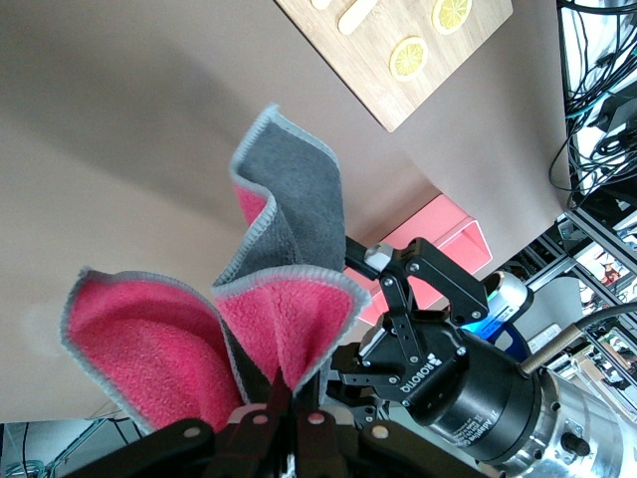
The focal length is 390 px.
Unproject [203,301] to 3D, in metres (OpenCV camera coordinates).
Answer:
(-0.060, 0.030, 0.197)

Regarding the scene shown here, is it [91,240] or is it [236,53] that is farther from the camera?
[91,240]

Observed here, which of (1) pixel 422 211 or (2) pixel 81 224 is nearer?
(2) pixel 81 224

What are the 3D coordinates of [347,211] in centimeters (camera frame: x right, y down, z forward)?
(5.0, -6.1, 74.3)

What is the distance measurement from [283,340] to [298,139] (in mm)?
106

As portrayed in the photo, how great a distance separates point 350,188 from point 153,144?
34.5 centimetres

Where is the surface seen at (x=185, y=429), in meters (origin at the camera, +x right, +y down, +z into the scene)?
(-0.039, 0.053, 0.109)

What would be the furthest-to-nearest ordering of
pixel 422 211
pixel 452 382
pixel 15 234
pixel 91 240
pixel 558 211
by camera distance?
1. pixel 558 211
2. pixel 422 211
3. pixel 91 240
4. pixel 15 234
5. pixel 452 382

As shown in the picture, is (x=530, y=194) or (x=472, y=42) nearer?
(x=472, y=42)

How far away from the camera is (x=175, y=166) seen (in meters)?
0.509

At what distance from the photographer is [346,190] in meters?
0.697

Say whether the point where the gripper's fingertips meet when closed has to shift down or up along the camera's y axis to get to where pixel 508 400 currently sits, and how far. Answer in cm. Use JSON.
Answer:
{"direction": "down", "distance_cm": 4.7}

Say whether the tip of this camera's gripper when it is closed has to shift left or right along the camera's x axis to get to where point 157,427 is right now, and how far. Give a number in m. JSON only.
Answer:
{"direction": "left", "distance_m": 0.059}

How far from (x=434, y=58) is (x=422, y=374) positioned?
462 millimetres

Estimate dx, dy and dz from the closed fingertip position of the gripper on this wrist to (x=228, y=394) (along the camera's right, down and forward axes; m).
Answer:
(-0.031, 0.005, 0.007)

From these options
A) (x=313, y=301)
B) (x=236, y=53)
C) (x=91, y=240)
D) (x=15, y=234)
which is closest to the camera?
(x=313, y=301)

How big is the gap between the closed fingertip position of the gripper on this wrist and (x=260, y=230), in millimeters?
70

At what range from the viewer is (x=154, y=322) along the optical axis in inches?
7.19

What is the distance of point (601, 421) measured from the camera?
0.873ft

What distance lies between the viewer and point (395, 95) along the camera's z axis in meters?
0.572

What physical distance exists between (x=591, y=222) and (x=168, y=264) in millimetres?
1222

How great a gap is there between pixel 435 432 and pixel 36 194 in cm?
49.7

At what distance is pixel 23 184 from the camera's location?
0.440 m

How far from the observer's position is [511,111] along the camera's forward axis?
2.434 ft

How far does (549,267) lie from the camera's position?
1778 mm

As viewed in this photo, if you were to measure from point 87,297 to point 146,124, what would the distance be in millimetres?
336

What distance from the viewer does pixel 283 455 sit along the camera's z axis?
0.129 meters
